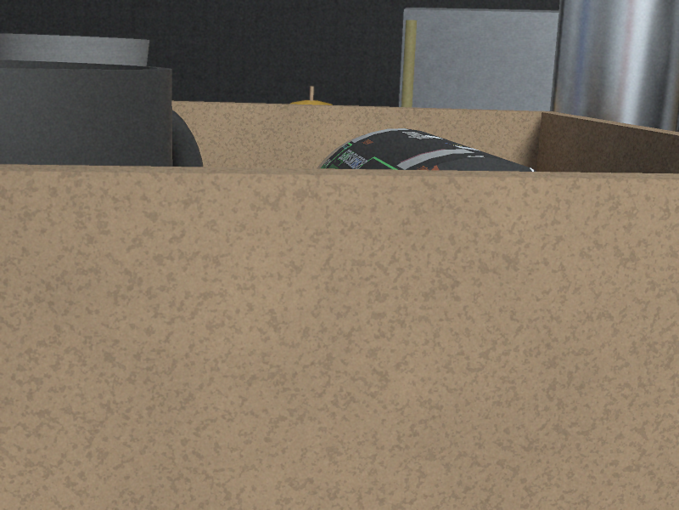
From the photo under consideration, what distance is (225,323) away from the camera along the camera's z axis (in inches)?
5.50

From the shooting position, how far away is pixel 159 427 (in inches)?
5.59

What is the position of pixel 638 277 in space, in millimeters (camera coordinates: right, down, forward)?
(53, 4, 151)

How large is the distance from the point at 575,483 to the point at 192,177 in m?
0.091

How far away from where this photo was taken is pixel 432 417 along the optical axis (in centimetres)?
15.0

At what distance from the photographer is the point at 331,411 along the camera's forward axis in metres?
0.147

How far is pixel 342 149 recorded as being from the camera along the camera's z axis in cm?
28.2

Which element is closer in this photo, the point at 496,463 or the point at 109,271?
the point at 109,271

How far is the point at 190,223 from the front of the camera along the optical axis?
0.443 feet

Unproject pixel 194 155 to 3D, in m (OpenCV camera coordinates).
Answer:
(-0.044, -0.030, 0.257)

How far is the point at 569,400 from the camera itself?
0.155 m

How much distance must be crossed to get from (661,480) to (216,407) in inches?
3.40

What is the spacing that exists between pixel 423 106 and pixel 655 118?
1.724m

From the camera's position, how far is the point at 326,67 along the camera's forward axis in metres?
3.316

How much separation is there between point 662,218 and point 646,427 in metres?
0.040

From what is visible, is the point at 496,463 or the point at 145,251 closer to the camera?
the point at 145,251

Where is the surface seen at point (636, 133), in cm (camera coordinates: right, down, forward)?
(9.5, -3.9, 27.1)

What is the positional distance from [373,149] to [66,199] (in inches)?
5.45

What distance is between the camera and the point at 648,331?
154 mm

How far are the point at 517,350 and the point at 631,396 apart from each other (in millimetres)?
25
